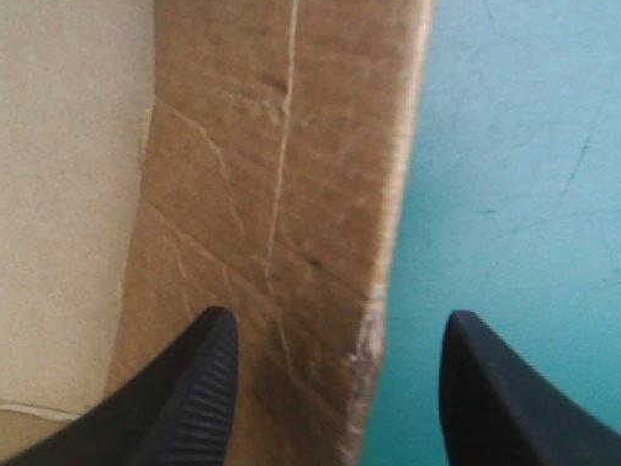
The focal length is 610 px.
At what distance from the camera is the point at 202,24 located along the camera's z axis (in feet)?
0.503

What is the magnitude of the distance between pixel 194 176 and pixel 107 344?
8.4 cm

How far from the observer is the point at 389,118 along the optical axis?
100 millimetres

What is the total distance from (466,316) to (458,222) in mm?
94

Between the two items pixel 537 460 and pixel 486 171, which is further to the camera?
pixel 486 171

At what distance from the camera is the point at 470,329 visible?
0.108 metres

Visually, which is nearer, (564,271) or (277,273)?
(277,273)

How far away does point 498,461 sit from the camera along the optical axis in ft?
0.288

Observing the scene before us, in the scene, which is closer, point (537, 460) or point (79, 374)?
point (537, 460)

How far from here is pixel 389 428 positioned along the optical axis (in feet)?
0.733

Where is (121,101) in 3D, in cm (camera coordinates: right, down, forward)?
(-6.0, -4.2, 19.5)

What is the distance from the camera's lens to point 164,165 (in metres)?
0.178

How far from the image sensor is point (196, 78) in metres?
0.158

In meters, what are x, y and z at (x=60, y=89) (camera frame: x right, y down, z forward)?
(-0.079, -0.046, 0.194)

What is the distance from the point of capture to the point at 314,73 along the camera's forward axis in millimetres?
114

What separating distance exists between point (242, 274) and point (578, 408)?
0.077m

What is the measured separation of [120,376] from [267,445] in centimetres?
9.4

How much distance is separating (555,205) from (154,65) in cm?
13.9

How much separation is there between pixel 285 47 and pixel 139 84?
87 millimetres

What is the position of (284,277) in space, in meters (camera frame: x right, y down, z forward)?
(-0.005, 0.009, 0.125)

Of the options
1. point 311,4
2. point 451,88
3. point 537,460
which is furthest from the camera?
point 451,88

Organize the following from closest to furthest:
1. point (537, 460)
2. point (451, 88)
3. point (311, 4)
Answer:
1. point (537, 460)
2. point (311, 4)
3. point (451, 88)

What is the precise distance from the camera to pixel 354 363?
108mm
